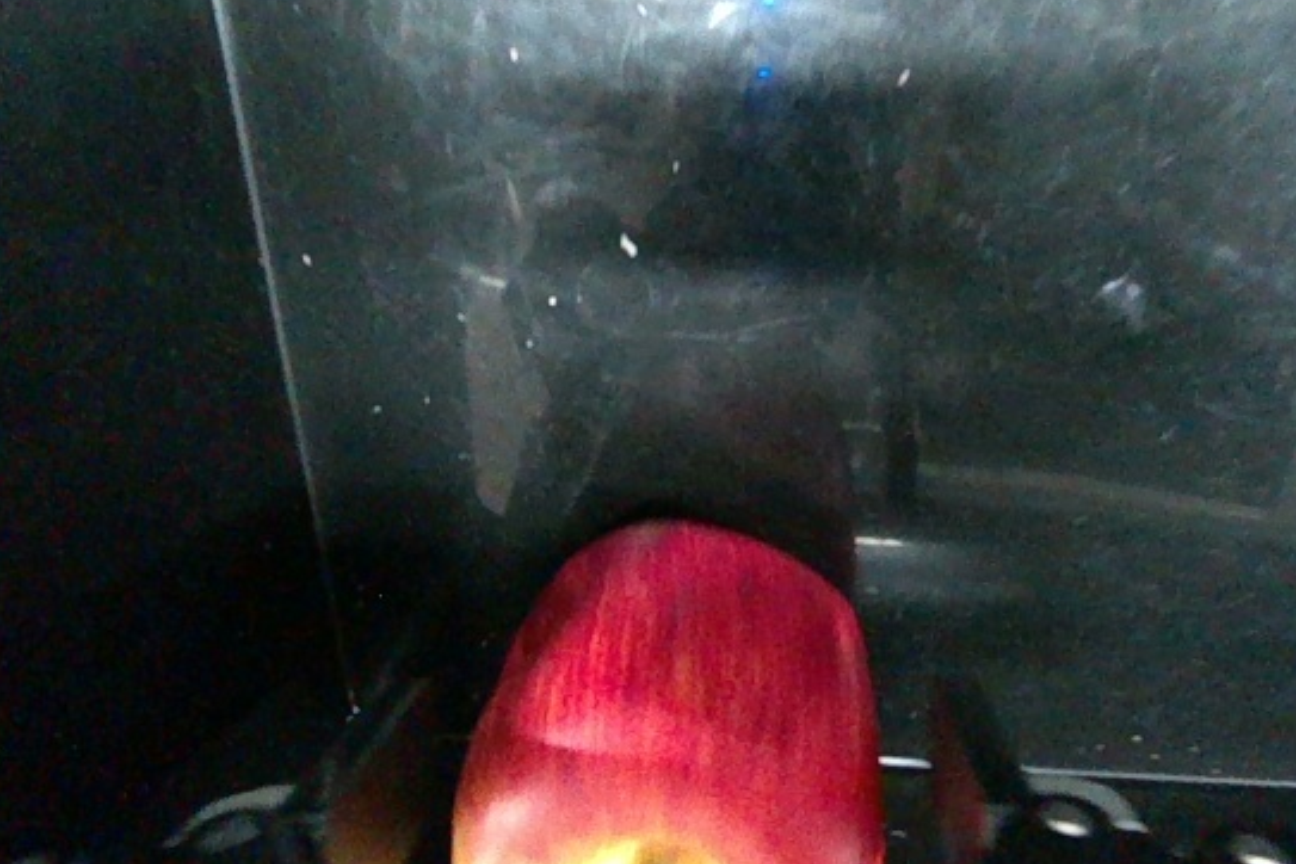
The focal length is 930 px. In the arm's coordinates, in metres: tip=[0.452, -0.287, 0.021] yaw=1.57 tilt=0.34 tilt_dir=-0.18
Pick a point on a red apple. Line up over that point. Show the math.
Red apple: pixel (669, 717)
Going straight down, the gripper lands at: (684, 703)
Gap right in the image ≈ 0.001 m
Gap up in the image ≈ 0.018 m
Image right, in the arm's axes = (cos(yaw), sin(yaw)) = (cos(1.57), sin(1.57)) = (0.001, 1.000)
Image up, in the arm's axes = (-sin(yaw), cos(yaw)) = (-1.000, 0.001)
Move = gap right · image right + gap up · image up = 0.001 · (0.001, 1.000) + 0.018 · (-1.000, 0.001) = (-0.018, 0.001) m
New position = tip + move = (0.452, -0.287) + (-0.018, 0.001) = (0.434, -0.286) m
Distance to move = √((-0.018)² + 0.001²) = 0.018 m
Already lined up (within 0.02 m)? 0.018 < 0.02, so yes
